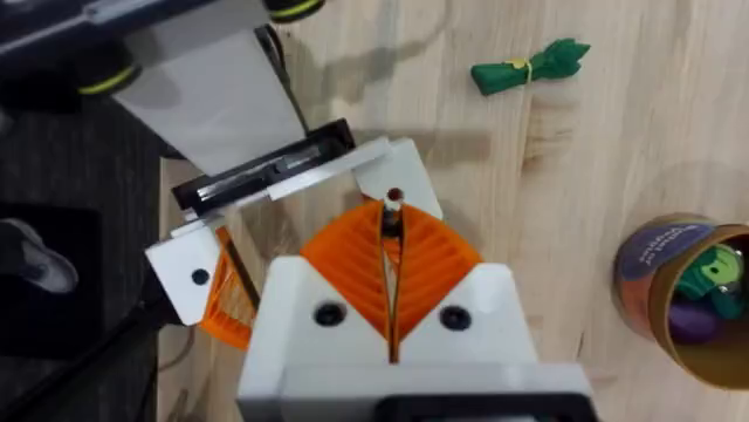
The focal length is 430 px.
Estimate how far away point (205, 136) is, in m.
0.195
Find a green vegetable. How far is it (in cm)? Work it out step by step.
Position in the image: (533, 67)
Endpoints: (476, 85), (589, 50)
Size in pixels = √((589 − 476)² + (85 − 50)²) = 118 px
Real size ≈ 10.3 cm
Depth = focal length × real size ÷ size in pixels = 430 × 10.3 ÷ 118 = 37.5 cm
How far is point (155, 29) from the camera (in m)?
0.132
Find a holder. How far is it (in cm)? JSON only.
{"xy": [659, 277], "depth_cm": 36.3}
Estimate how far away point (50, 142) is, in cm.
125.7
